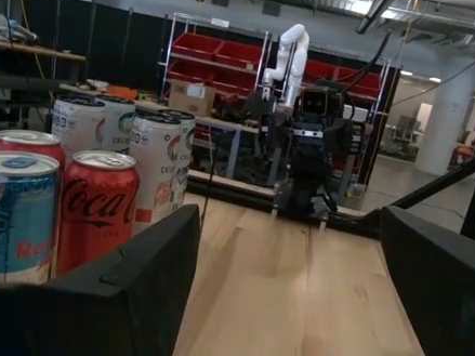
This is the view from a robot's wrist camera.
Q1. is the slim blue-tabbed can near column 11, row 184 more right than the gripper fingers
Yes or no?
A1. No.

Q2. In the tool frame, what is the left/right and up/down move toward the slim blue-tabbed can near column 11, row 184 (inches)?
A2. 6.7 inches to the left / 1.2 inches down.

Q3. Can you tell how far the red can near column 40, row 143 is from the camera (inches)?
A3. Around 12.8 inches.

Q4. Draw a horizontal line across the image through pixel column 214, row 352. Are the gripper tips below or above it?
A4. Above.

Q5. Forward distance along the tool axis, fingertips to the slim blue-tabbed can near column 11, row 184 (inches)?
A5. Around 4.1 inches.

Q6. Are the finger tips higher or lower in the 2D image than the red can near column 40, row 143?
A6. Lower.

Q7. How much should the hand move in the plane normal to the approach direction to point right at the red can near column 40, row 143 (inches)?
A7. 8.8 inches to the left / 1.4 inches down.

